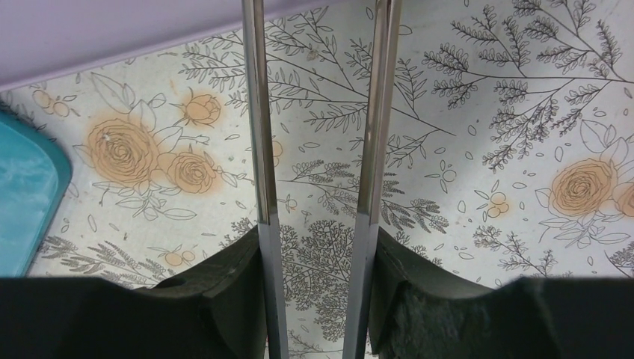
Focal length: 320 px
Prompt: Relative to the lilac tray seen at (64,37), is the camera's pointing error a leftward one?
Response: no

Prompt: Suppose someone pokes the blue lid seen at (34,161) so it slides left in the picture; does it go away from the centre or toward the centre of the frame?
Response: away from the centre

Prompt: Sideways bump of the blue lid seen at (34,161) with the gripper: leading edge is right or left, camera view?
Response: left

